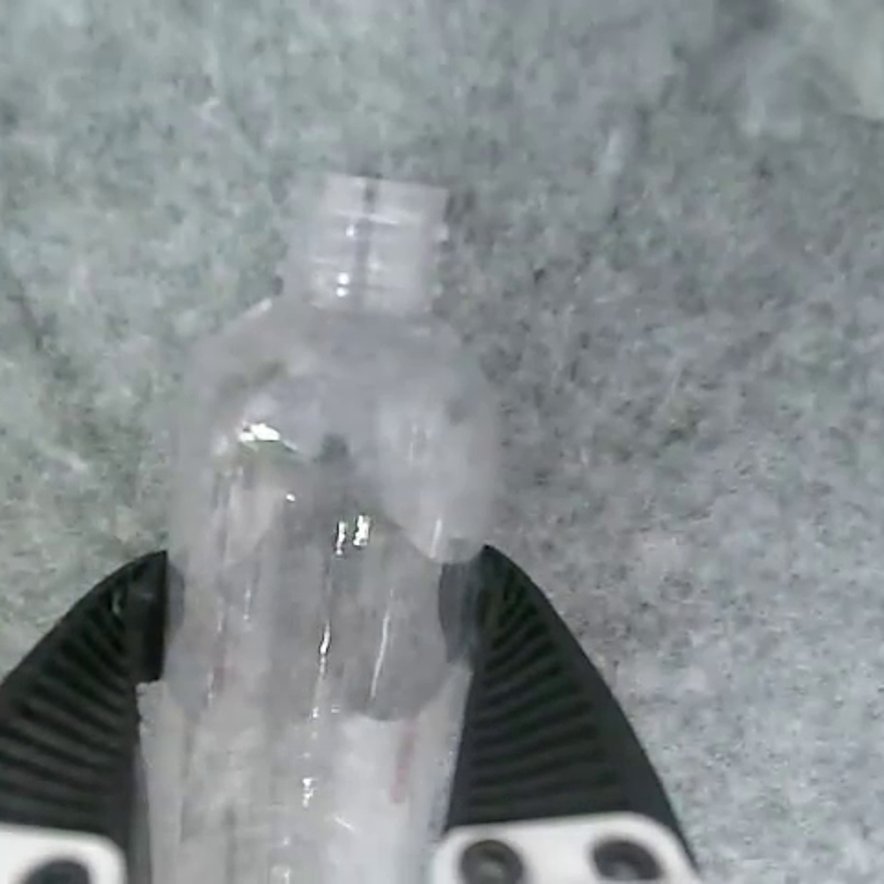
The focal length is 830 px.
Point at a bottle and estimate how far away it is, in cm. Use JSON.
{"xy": [337, 446], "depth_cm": 11.4}
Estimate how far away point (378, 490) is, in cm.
11.6
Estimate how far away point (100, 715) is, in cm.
9.6
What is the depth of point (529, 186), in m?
0.116
